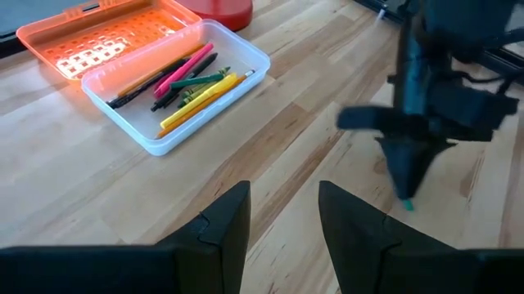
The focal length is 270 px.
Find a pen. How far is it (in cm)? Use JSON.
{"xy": [228, 81], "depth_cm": 36.8}
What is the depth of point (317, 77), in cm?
43.6
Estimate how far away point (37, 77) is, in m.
0.34
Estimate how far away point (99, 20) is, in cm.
41.1
